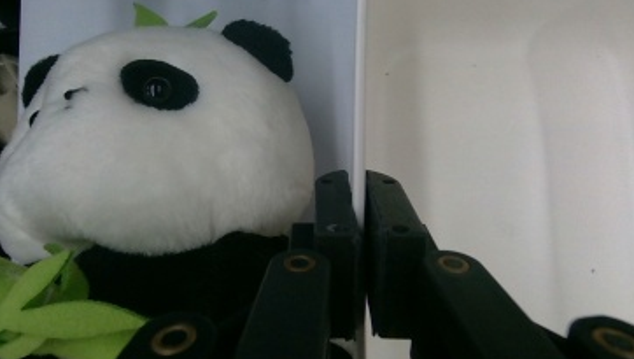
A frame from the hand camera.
[request] What's the depth of point [344, 53] in this frame, in centimeters? Number only.
[reply] 24.2
[request] What distance separates point [571, 135] from point [109, 330], in centimeters? Number only.
[reply] 25.6
[request] Report the depth value at point [377, 125]. (in centimeters) Number only.
[reply] 23.4
[request] Between point [109, 330] and point [571, 135], which is at greater depth?
[reply] point [571, 135]
[request] the depth at point [456, 154], in centimeters? Number only.
[reply] 23.0
[request] Please tell me the depth of point [149, 174] as seen from the camera. (in centimeters) Number only.
[reply] 12.3
[request] Find the distance between point [310, 9] and the camera. (in centimeters) Number only.
[reply] 24.6
